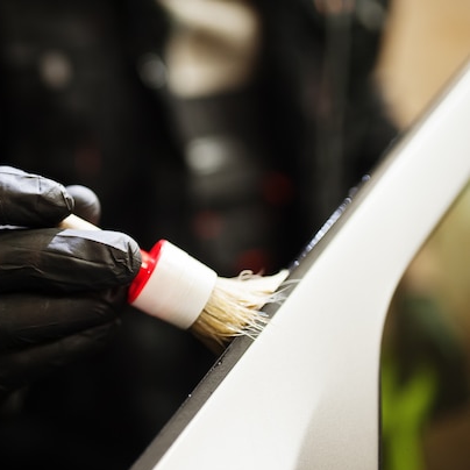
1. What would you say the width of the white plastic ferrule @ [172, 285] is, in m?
Around 0.031 metres
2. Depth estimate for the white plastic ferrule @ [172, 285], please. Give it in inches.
Around 16.3 inches
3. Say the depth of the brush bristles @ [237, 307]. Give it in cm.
Around 40.9 centimetres
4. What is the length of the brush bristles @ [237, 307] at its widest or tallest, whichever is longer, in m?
Around 0.045 metres
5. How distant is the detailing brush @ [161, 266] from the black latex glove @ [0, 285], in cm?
Around 7.2 centimetres
